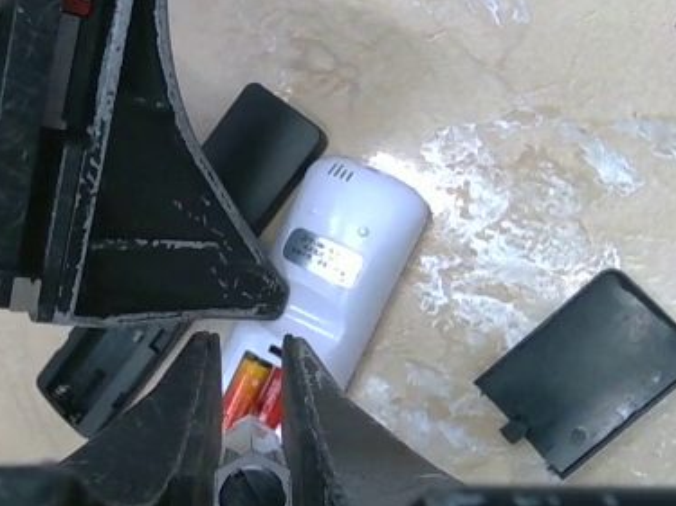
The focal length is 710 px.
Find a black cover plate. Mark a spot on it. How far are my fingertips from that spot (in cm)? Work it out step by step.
Where the fingertips would meet: at (254, 352), depth ~ 14.9 cm
Black cover plate: at (610, 353), depth ~ 21.3 cm
Forward = object depth - fingertip depth = 21.3 - 14.9 = 6.4 cm
Right of the fingertips ~ 10.7 cm
Down from the fingertips ~ 0.8 cm
Distance = sqrt(forward**2 + right**2 + down**2) = sqrt(6.4**2 + 10.7**2 + 0.8**2) = 12.5 cm
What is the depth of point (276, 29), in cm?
27.7
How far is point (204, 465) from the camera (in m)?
0.09
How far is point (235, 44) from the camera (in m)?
0.28
